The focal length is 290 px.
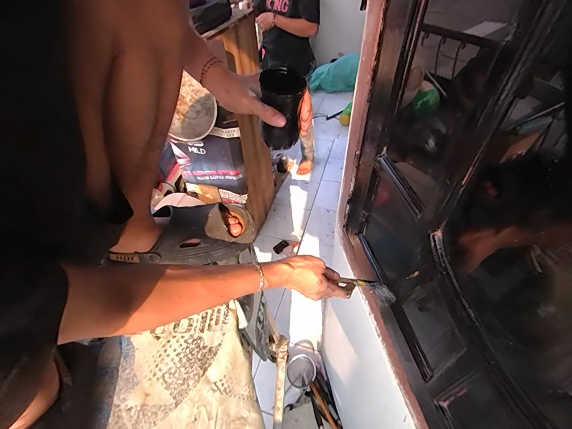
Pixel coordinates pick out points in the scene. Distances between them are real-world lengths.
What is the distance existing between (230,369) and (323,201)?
1.747 m

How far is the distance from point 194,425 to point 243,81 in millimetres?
450

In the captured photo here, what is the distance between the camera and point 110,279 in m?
0.291

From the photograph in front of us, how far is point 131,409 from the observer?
380mm

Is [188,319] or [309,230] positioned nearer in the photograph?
[188,319]

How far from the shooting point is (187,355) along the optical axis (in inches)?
16.53

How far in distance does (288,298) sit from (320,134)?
178.0 cm

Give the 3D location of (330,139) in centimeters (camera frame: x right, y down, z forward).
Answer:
(41.4, -69.7, 269.0)

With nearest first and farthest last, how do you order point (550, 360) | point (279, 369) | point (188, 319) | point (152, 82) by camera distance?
point (152, 82) < point (188, 319) < point (550, 360) < point (279, 369)

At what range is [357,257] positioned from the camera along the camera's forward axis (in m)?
0.654

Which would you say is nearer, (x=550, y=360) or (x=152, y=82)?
(x=152, y=82)

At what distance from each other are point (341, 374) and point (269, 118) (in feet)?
3.189

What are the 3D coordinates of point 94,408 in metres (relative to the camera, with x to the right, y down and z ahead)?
(-0.243, 0.247, 0.368)

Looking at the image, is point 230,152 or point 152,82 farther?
point 230,152

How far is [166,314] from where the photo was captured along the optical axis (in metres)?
0.322

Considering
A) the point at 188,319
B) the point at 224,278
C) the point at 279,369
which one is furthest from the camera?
the point at 279,369

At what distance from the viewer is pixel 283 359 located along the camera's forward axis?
111.8 centimetres

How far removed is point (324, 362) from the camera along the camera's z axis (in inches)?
51.42

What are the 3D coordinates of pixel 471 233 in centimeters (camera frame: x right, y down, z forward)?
(32.5, 3.3, 50.6)

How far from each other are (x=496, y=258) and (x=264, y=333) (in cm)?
50.8

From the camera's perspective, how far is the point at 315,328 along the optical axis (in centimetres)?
145.8

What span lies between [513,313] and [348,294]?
0.354 m

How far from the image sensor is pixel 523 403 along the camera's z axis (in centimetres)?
26.3
